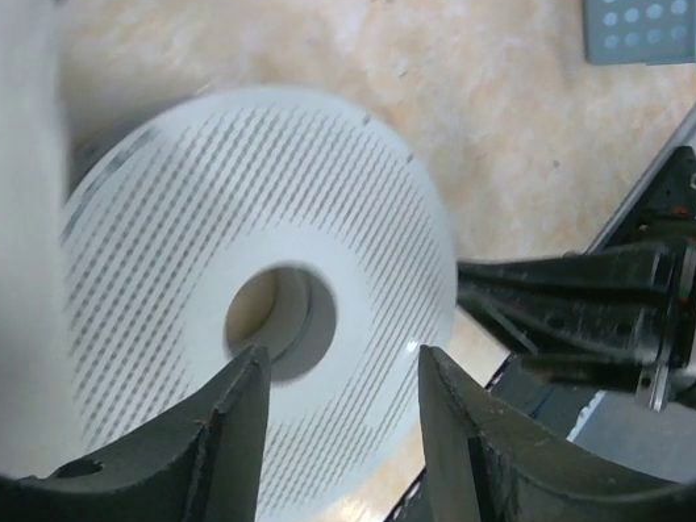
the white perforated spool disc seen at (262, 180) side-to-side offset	Left 3.3cm.
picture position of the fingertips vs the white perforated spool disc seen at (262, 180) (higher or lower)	Lower.
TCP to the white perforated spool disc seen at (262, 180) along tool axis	9.4cm.
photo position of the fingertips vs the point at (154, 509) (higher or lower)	Higher.
